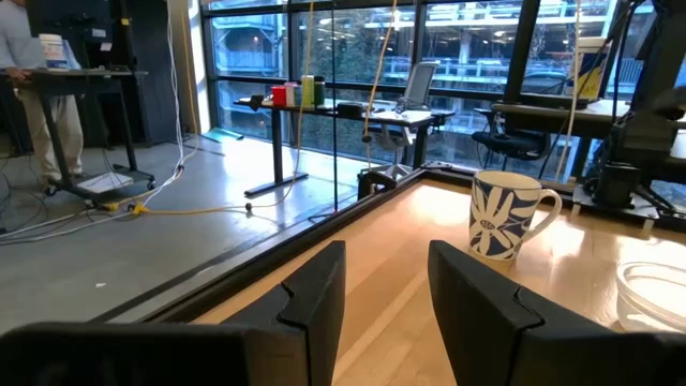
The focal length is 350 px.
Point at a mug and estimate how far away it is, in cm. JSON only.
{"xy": [508, 193], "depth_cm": 43.5}
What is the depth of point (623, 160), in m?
0.60
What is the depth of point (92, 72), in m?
2.79
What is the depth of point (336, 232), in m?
0.55
